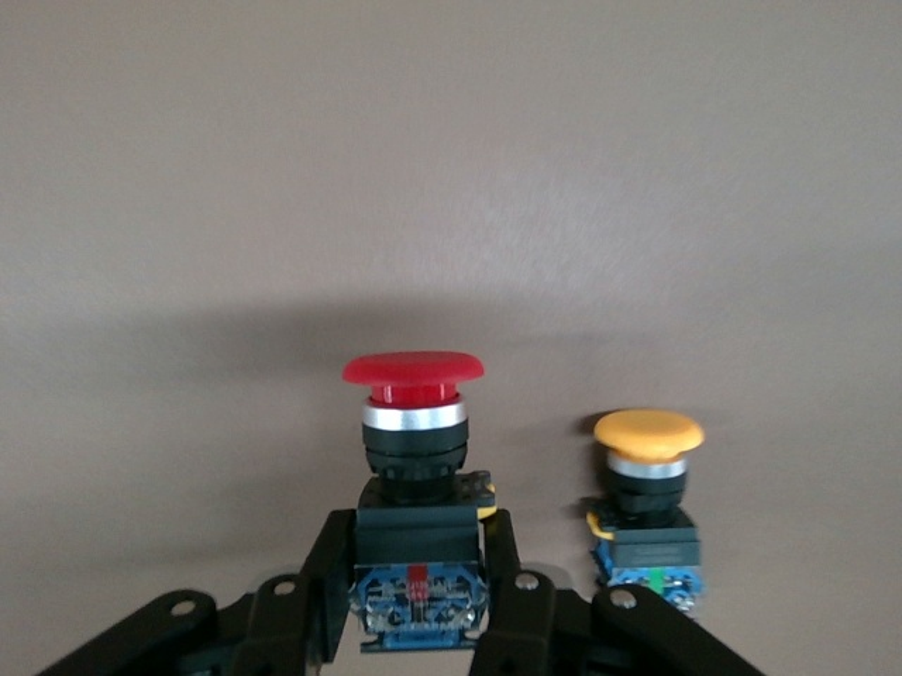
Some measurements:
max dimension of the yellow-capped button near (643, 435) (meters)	0.04
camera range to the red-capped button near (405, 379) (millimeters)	140
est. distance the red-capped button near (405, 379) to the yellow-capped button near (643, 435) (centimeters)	10
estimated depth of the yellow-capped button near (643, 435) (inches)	8
